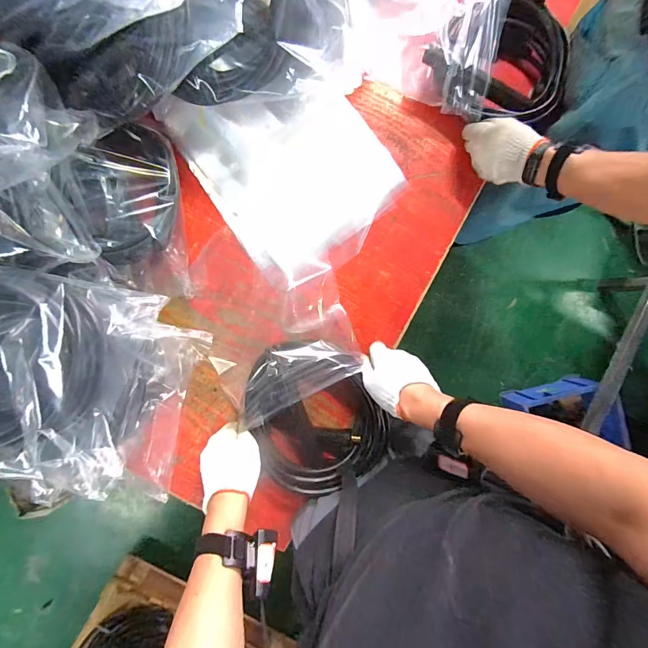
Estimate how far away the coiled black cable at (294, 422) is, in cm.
57.3
